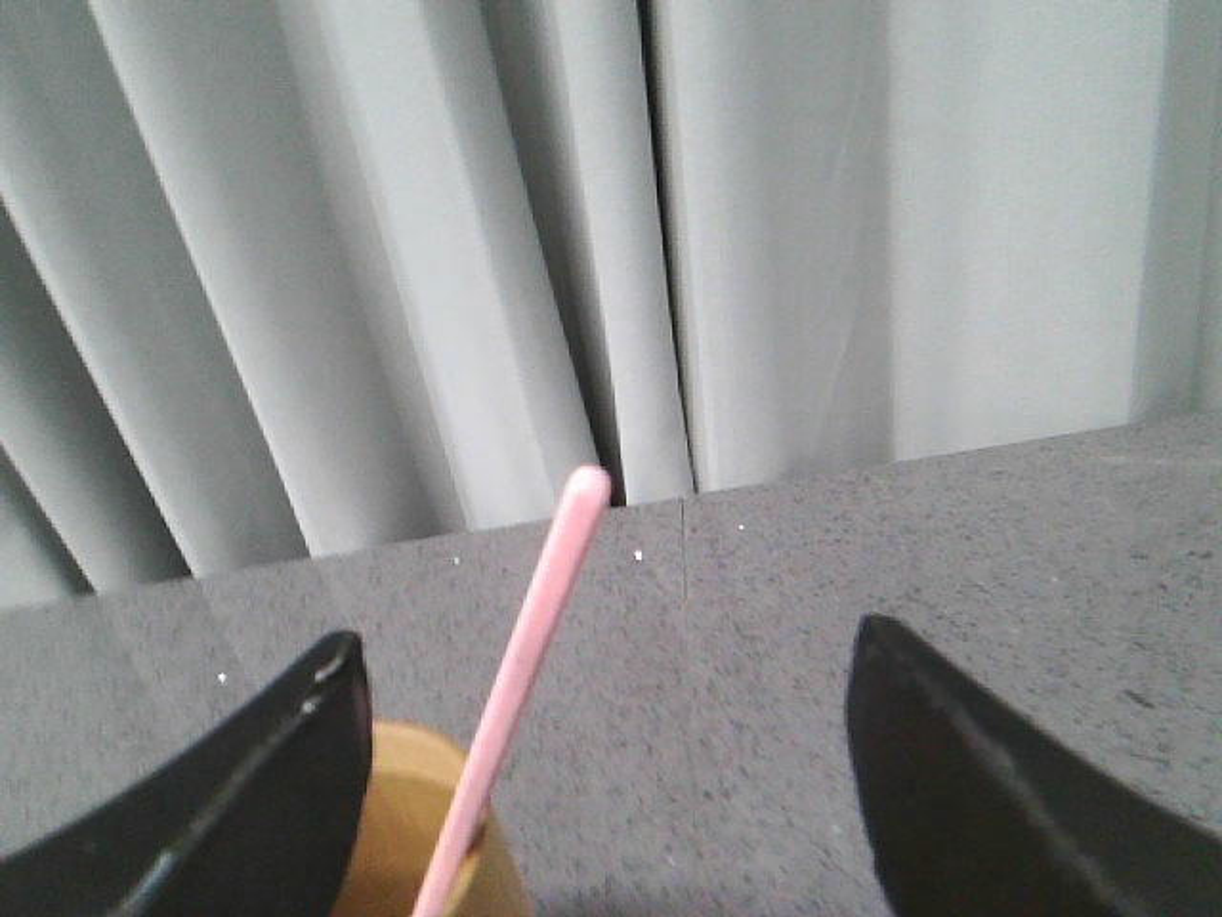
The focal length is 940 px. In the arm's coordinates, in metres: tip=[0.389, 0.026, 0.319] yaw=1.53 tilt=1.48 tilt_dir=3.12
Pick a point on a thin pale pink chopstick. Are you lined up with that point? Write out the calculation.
Thin pale pink chopstick: pixel (587, 491)
Going straight down, the gripper lands: below the image
Offset right in the image ≈ -0.005 m
Offset up in the image ≈ 0.042 m
Image right, in the arm's axes = (cos(yaw), sin(yaw)) = (cos(1.53), sin(1.53)) = (0.041, 0.999)
Image up, in the arm's axes = (-sin(yaw), cos(yaw)) = (-0.999, 0.041)
Move = offset right · image right + offset up · image up = -0.005 · (0.041, 0.999) + 0.042 · (-0.999, 0.041) = (-0.042, -0.003) m
Target = tip + move = (0.389, 0.026) + (-0.042, -0.003) = (0.347, 0.023) m
Distance to move = √((-0.042)² + (-0.003)²) = 0.042 m
Lined up (within 0.02 m)? 0.042 ≥ 0.02, so no
